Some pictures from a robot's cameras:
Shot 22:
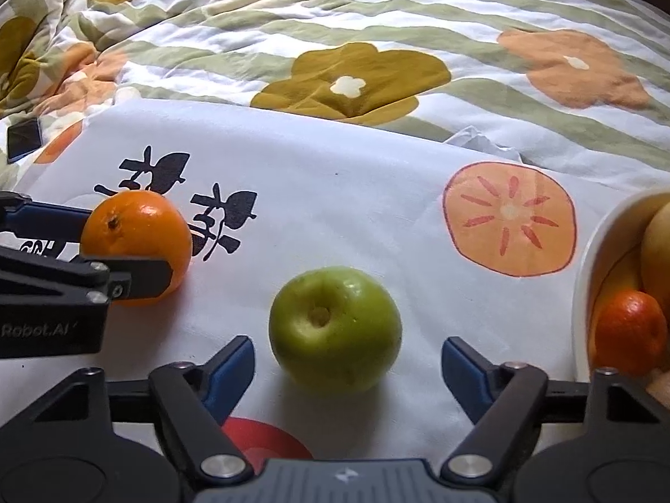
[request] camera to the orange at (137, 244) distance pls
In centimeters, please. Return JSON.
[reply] {"value_cm": 17.8}
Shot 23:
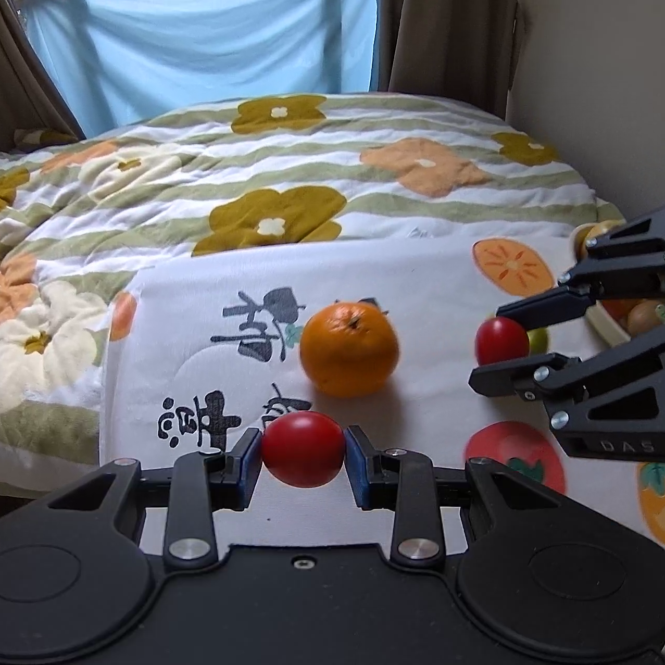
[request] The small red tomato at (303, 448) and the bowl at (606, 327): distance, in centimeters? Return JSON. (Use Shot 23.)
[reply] {"value_cm": 27.5}
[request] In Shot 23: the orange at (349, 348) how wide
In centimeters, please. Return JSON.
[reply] {"value_cm": 6.0}
